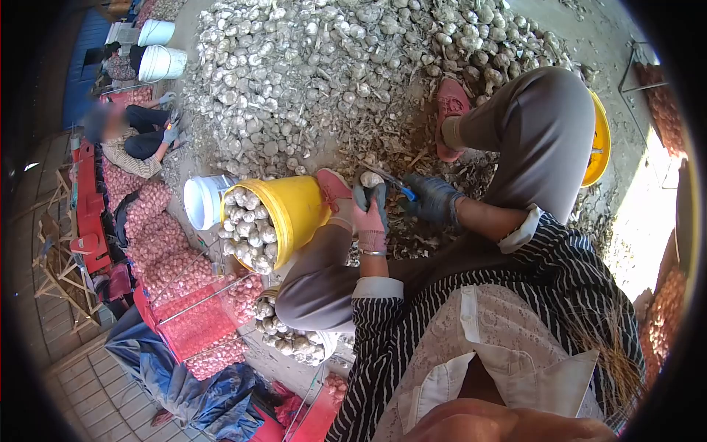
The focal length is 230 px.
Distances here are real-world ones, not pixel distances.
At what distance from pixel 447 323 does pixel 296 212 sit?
1.690 ft

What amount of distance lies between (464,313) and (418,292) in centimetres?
17.7

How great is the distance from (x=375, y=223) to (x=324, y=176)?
0.406 m

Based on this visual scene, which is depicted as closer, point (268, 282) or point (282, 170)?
point (282, 170)

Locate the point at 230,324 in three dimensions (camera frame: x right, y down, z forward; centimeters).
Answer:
(-96.3, 85.6, 150.9)

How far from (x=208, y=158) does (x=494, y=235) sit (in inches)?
56.51

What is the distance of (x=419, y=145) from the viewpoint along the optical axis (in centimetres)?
66.4

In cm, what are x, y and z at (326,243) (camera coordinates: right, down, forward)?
(-6.7, 7.3, 66.1)

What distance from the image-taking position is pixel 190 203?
0.919 metres

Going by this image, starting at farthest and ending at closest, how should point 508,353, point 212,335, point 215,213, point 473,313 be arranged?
point 212,335 → point 215,213 → point 473,313 → point 508,353

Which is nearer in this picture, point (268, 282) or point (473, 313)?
point (473, 313)

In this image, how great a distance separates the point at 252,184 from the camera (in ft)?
1.997

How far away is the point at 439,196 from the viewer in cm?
38.9

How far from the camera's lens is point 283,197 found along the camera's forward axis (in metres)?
0.619

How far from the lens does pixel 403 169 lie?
0.692 metres

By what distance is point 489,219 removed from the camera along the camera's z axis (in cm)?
33.2

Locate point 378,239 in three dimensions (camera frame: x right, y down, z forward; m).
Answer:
(0.056, 0.040, 0.436)

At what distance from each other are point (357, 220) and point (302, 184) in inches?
14.54

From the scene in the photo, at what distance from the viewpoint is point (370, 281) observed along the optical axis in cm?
43.5

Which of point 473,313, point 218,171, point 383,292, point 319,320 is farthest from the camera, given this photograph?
point 218,171

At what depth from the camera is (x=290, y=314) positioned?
0.496m

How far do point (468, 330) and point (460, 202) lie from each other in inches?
8.96
